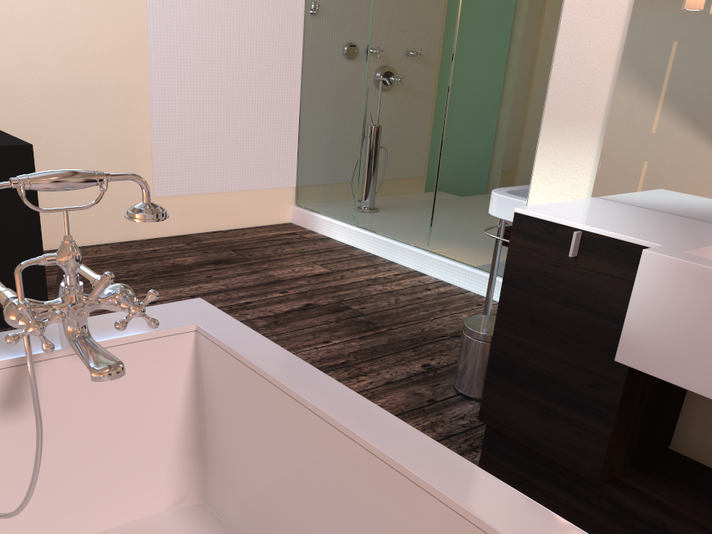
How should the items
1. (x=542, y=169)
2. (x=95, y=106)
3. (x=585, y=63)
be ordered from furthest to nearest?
1. (x=95, y=106)
2. (x=542, y=169)
3. (x=585, y=63)

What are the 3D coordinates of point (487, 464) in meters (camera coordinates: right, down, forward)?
(0.40, 0.60, 2.18)

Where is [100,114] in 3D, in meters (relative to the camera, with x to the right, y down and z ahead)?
(-1.45, -0.87, 4.16)

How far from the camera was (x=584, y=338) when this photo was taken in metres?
1.80

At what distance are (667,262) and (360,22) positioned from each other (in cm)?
329

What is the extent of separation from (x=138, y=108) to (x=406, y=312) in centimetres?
204

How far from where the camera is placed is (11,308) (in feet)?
3.61

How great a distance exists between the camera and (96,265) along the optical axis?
3971 mm

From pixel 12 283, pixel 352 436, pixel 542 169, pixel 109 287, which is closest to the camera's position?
pixel 352 436

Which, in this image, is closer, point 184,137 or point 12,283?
point 12,283

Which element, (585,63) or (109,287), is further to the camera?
(585,63)

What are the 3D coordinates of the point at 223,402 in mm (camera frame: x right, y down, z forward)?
(-270, 277, 1461)

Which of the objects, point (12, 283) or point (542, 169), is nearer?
point (542, 169)

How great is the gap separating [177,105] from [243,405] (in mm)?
3395

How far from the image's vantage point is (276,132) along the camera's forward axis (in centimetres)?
493

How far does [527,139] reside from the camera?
358 centimetres

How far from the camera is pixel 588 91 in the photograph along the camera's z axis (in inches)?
83.8

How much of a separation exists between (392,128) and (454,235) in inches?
30.1

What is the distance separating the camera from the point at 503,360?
2.02 metres

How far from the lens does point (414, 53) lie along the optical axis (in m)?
4.10

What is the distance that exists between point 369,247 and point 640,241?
9.80 ft

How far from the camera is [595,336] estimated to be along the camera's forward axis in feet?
5.84

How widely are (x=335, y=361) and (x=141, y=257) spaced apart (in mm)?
1727
